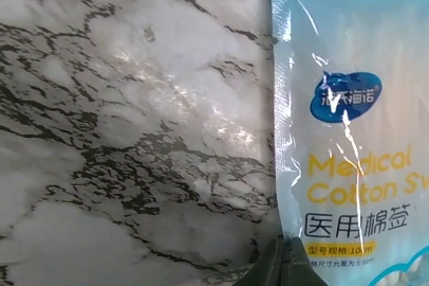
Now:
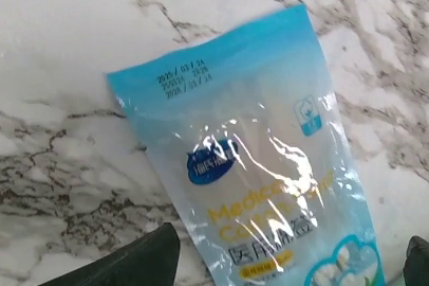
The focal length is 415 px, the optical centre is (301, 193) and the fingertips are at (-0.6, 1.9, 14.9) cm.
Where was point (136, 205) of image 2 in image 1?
[189, 150]
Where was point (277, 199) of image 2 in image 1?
[392, 175]
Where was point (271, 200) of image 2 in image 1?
[385, 174]
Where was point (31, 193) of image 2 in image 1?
[38, 99]
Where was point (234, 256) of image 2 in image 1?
[308, 224]
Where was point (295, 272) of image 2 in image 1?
[368, 269]
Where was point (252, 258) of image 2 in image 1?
[329, 234]
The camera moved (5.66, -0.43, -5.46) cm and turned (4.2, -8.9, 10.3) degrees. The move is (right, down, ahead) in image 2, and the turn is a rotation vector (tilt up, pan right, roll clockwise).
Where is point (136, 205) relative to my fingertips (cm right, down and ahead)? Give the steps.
Same point in image 1: (189, 150)
Lens distortion: small
With the camera's turn undone = (189, 150) rotated by (-4.2, 8.9, -10.3) degrees = (253, 196)
Shift in x = 253 - 136 = 117 px
Pixels from centre = 253 - 301 = -48 px
Depth = (focal length × move right - pixels from centre × move ahead) / shift = (415 × 5.66 - (-48) × (-5.46)) / 117 = (2348.9 - 262.08) / 117 = 2086.82 / 117 = 17.8 cm
Right of the camera = (x - centre x) × depth / focal length = (136 - 301) × 17.8 / 415 = -7.1 cm
Down from the camera = (y - centre y) × depth / focal length = (205 - 193) × 17.8 / 415 = 0.5 cm
From the fingertips = (right, down, depth) - fingertips = (-7.1, 0.5, 17.8) - (-0.6, 1.9, 14.9) = (-6.5, -1.4, 2.9) cm
Is that point where the fingertips would close? no
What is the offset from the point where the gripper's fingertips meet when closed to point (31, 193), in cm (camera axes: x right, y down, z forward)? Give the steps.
Same point in image 1: (38, 99)
Lens distortion: small
With the camera's turn undone = (38, 99) rotated by (-4.2, 8.9, -10.3) degrees = (114, 175)
Shift in x = 114 - 31 = 83 px
Pixels from centre = 114 - 301 = -187 px
Depth = (focal length × move right - pixels from centre × move ahead) / shift = (415 × 5.66 - (-187) × (-5.46)) / 83 = (2348.9 - 1021.02) / 83 = 1327.88 / 83 = 16.0 cm
Right of the camera ≈ -10.6 cm
Down from the camera ≈ 0.0 cm
From the fingertips = (right, down, depth) - fingertips = (-10.6, 0.0, 16.0) - (-0.6, 1.9, 14.9) = (-10.0, -1.9, 1.1) cm
Is that point where the fingertips would close? no
